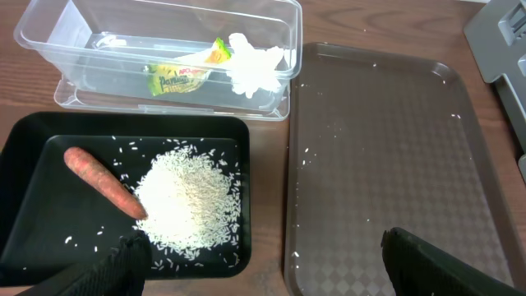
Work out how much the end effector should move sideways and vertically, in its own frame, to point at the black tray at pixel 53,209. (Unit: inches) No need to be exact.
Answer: 10 inches left / 5 inches down
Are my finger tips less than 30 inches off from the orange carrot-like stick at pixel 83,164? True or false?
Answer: true
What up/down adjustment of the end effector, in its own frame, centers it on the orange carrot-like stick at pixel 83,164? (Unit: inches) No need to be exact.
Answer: 3 inches down
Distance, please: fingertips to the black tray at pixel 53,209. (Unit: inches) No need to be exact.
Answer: 13 inches
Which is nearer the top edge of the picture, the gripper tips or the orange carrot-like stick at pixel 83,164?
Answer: the orange carrot-like stick at pixel 83,164
